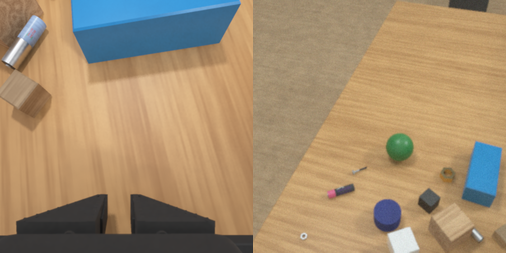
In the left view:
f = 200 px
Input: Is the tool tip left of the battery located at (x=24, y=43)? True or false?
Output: False.
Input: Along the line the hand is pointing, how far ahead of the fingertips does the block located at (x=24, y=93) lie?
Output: 3.1 cm.
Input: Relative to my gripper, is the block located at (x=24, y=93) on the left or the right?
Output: Left.
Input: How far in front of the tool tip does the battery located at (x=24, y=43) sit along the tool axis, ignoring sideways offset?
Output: 6.0 cm.
